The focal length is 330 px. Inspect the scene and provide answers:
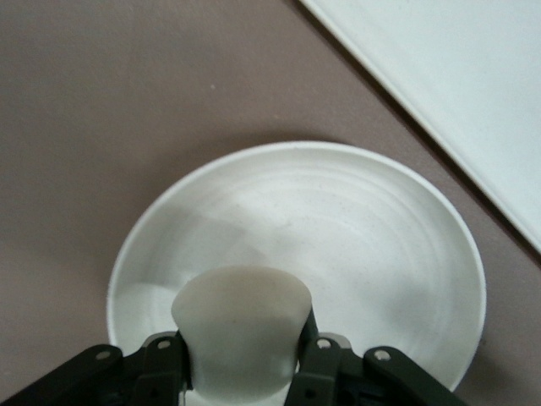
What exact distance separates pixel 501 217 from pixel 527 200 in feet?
0.050

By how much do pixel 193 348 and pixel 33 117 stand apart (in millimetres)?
137

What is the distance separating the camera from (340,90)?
6.38 inches

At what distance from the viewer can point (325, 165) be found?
16.3cm

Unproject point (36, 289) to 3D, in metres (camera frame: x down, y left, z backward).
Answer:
(0.048, 0.136, -0.186)

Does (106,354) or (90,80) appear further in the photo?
(90,80)

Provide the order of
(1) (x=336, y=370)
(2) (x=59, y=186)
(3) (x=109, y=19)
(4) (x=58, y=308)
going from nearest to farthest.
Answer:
(1) (x=336, y=370), (3) (x=109, y=19), (2) (x=59, y=186), (4) (x=58, y=308)

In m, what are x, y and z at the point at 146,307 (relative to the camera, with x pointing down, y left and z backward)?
(0.055, 0.069, -0.178)

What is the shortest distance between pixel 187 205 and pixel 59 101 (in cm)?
8.0

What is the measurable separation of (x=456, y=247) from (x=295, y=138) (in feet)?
0.329

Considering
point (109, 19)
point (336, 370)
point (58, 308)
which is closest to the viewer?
point (336, 370)

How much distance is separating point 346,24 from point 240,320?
0.135 meters

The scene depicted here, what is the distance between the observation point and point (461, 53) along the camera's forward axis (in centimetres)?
15.5

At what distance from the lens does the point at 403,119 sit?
16.7 cm

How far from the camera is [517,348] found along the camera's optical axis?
210 mm

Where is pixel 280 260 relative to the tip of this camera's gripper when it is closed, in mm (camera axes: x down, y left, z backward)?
(-32, -14, -17)

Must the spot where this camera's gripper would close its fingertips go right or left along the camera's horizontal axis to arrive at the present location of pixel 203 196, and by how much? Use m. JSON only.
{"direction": "left", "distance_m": 0.025}

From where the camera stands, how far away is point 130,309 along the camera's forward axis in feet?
0.561

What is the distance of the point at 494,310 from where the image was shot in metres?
0.201

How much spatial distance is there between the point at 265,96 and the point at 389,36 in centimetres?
6.3

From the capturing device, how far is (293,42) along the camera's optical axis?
155mm

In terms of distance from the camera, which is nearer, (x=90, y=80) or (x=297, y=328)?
(x=297, y=328)

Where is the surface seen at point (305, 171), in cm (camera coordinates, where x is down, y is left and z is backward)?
(-1.8, -1.6, -16.4)

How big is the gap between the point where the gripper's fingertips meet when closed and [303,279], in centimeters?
4.0

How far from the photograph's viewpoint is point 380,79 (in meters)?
0.156

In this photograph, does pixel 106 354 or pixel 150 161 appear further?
pixel 150 161

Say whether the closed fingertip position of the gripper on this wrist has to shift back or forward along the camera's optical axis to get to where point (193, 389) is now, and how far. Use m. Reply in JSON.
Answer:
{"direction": "back", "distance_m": 0.048}
